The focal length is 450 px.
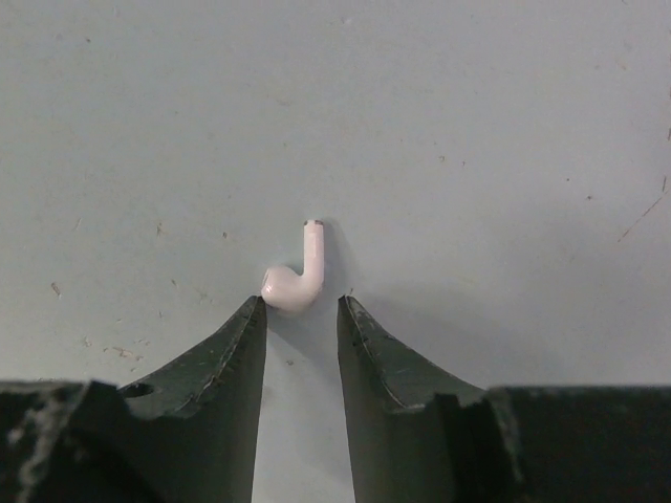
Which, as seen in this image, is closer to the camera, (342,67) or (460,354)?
(342,67)

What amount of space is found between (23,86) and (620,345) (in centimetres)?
24.4

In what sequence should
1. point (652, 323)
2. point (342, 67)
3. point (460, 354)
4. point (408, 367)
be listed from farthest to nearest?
point (652, 323)
point (460, 354)
point (342, 67)
point (408, 367)

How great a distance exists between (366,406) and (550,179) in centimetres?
12.7

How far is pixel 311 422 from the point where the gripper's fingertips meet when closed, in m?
0.05

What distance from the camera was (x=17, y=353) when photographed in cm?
13.0

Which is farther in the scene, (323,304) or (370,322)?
(323,304)

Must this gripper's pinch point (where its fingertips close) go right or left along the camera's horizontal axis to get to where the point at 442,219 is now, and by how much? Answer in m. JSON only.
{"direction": "right", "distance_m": 0.049}

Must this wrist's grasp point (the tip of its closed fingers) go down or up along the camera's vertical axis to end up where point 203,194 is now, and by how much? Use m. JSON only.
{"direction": "up", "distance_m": 0.035}

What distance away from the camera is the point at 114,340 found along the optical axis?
138 millimetres

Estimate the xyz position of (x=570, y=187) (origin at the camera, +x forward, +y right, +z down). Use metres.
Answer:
(0.173, 0.087, -0.024)

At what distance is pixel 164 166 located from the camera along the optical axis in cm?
12.7

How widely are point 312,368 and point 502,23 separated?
131 mm

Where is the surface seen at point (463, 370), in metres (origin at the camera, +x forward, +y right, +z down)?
(0.185, 0.051, 0.048)

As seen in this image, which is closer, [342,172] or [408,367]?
[408,367]

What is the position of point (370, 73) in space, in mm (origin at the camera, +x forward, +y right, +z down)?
(138, 10, -54)

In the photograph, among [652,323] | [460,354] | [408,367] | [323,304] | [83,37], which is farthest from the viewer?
[652,323]

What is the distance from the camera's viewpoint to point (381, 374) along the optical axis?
8.3cm

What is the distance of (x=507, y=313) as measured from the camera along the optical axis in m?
0.18

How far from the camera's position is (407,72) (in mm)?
141

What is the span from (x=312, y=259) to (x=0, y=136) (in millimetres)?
95

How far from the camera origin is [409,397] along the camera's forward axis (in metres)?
0.07

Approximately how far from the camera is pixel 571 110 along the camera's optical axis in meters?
0.16

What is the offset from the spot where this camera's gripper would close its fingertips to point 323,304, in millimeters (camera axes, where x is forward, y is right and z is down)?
(8, 7, 1)

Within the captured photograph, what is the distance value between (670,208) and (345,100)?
0.15 metres

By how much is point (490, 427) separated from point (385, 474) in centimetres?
3.1

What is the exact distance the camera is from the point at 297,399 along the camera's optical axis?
16.5 centimetres
